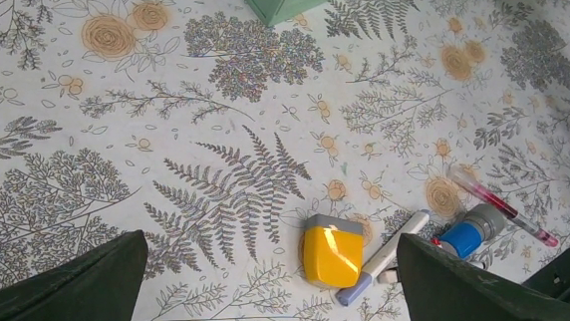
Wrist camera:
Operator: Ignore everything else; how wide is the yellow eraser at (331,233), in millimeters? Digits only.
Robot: 44
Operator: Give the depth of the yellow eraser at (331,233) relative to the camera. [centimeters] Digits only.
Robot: 32.5
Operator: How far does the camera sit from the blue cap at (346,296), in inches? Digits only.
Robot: 13.0
